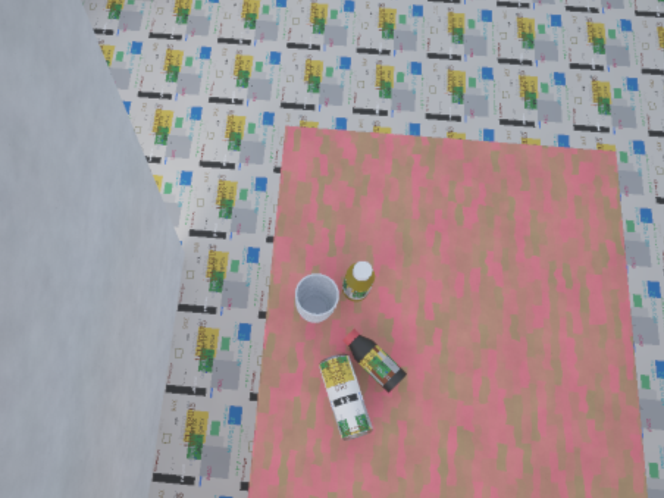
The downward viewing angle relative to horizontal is 69 degrees.
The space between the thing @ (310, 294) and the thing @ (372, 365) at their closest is 4.4 cm.
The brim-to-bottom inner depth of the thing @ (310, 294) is 9.0 cm.
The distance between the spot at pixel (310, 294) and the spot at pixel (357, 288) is 9.6 cm.
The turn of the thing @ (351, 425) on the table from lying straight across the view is 72 degrees.
